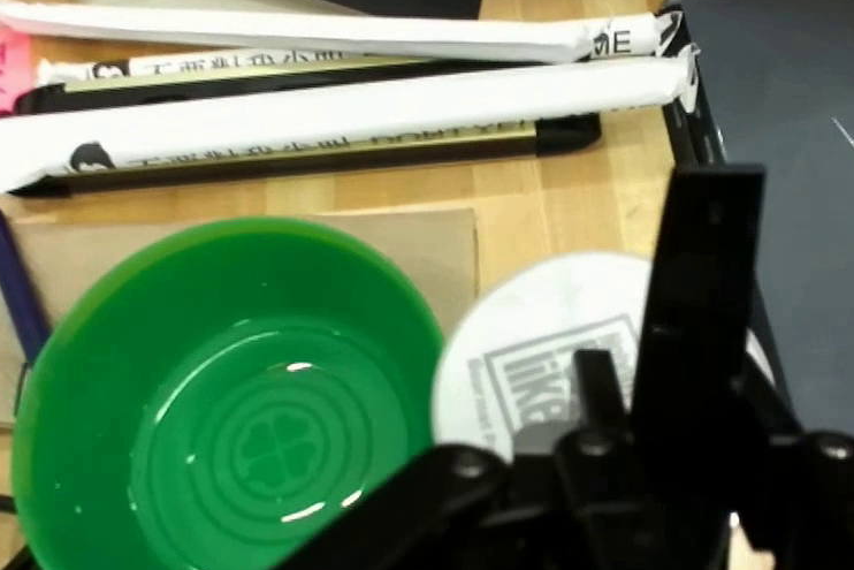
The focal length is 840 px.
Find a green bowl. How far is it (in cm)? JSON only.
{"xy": [275, 443], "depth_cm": 27.0}
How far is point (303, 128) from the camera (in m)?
0.299
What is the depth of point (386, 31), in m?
0.312
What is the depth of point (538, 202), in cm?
31.9
